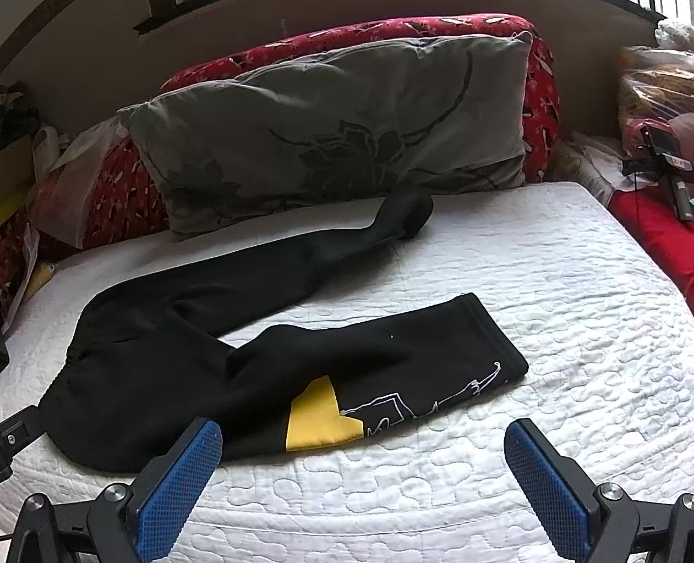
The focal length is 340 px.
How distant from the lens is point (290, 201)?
54.3 centimetres

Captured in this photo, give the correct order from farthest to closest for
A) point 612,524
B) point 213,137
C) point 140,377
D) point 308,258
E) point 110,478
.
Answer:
point 213,137
point 308,258
point 140,377
point 110,478
point 612,524

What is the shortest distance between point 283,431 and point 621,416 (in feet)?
0.932

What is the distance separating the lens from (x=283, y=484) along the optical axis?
216 mm

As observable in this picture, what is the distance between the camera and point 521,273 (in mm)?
349

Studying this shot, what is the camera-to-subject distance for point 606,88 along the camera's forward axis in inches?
24.18

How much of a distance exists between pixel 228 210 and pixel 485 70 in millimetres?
470

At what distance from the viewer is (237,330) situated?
34.8cm

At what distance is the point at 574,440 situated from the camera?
19.6cm

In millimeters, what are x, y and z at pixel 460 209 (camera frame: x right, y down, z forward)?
(166, -110, 474)

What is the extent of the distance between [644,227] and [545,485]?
59.3 cm

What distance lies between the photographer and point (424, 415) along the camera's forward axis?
24.2 cm

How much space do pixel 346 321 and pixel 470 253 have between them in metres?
0.176

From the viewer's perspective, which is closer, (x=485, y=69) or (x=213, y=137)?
(x=485, y=69)

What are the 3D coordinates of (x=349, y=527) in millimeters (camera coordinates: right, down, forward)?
(0, 165, 185)

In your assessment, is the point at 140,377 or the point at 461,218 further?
the point at 461,218

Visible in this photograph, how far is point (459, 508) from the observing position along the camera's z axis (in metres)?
0.182

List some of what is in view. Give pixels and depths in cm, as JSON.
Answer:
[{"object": "grey pillow", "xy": [342, 125], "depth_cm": 46.2}, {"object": "white quilted mattress", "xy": [546, 274], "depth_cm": 34.0}, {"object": "red patterned cushion", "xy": [540, 92], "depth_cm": 48.5}]
